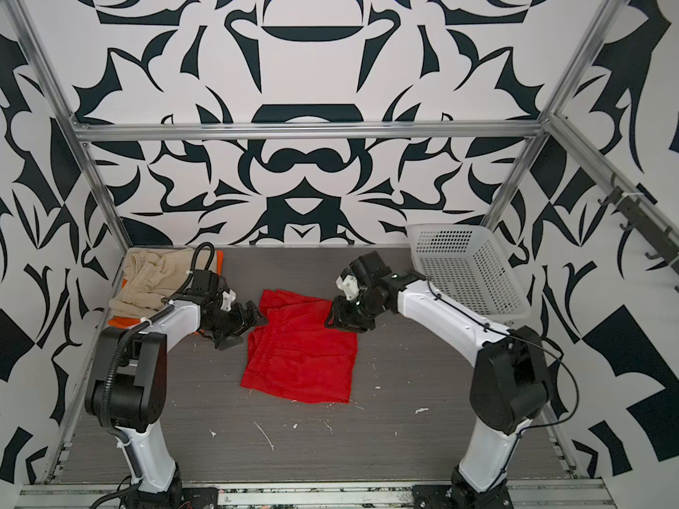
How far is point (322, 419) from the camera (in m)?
0.88
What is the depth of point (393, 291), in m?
0.65
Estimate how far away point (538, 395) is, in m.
0.51
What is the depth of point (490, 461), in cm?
58.8
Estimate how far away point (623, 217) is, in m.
0.70
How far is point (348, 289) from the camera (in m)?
0.86
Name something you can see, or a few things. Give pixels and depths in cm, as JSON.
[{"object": "aluminium frame", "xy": [673, 241], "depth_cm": 61.8}]
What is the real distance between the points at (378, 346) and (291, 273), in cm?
35.9
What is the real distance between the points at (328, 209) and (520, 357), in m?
0.76
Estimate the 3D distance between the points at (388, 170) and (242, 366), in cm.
69.9
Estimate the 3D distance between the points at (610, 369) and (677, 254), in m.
0.28
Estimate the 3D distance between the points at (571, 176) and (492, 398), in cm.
68.5
